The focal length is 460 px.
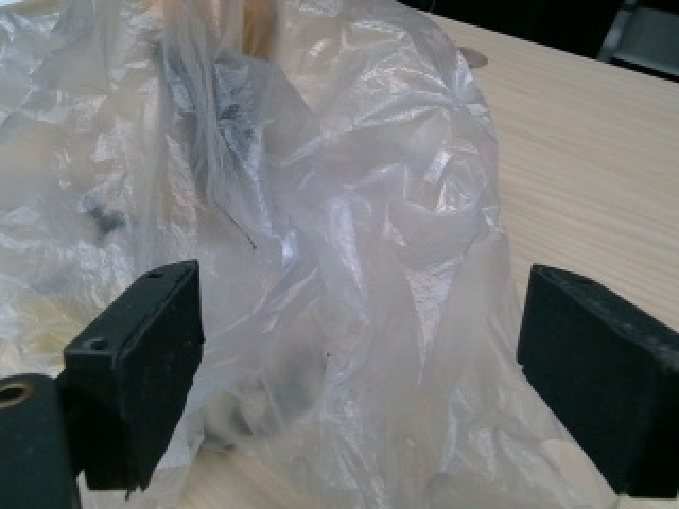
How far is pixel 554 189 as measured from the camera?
12.72 inches

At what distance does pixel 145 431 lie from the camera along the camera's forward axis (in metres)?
0.071

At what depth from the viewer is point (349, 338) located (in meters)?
0.172

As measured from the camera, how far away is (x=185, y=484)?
17.9 centimetres

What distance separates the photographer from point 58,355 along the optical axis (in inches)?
7.39

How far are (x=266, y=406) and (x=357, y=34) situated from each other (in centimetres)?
17.1

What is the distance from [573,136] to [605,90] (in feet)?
0.324

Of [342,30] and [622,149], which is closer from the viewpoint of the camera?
[342,30]

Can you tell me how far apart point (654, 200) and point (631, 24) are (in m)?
1.477

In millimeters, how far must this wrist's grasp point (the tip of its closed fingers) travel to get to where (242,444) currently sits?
109

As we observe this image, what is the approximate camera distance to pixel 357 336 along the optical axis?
6.79 inches

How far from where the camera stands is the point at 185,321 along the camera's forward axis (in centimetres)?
8.8

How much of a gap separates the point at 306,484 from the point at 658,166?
0.339 m

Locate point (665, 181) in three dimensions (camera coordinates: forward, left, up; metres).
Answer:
(0.336, -0.230, 0.052)

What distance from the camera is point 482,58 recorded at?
46.4cm

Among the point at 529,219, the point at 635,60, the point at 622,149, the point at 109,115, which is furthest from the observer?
the point at 635,60

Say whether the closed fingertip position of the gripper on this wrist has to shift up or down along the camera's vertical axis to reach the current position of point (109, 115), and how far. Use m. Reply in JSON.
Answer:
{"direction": "up", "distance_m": 0.064}

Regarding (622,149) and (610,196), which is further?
(622,149)

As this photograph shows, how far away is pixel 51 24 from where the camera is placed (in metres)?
0.216

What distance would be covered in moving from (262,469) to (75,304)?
104mm

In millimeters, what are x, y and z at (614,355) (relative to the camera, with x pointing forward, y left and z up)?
(73, -43, -16)

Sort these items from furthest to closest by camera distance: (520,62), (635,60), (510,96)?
(635,60)
(520,62)
(510,96)

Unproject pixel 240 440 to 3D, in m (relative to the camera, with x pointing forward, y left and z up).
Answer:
(0.184, 0.040, -0.075)

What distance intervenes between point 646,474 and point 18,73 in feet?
0.875

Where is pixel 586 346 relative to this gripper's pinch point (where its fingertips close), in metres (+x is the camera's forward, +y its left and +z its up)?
(-0.033, -0.039, -0.009)

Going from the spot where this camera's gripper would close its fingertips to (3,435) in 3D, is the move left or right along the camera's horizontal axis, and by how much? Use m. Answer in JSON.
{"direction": "left", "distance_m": 0.043}

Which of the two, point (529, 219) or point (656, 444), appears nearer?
point (656, 444)
